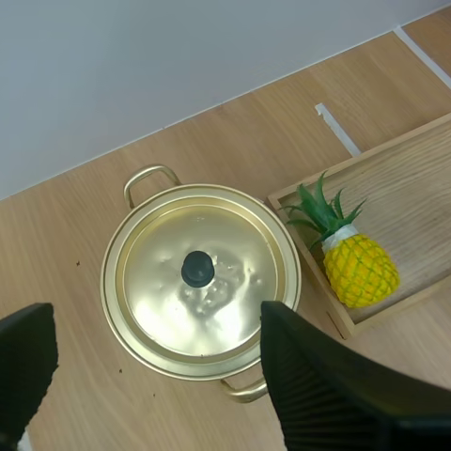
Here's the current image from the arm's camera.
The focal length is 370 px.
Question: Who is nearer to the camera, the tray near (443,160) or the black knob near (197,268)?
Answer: The black knob

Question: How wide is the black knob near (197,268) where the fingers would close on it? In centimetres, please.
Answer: 2.6 cm

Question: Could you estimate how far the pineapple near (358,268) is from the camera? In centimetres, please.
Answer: 31.6 cm

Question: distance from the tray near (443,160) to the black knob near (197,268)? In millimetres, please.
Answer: 324 mm

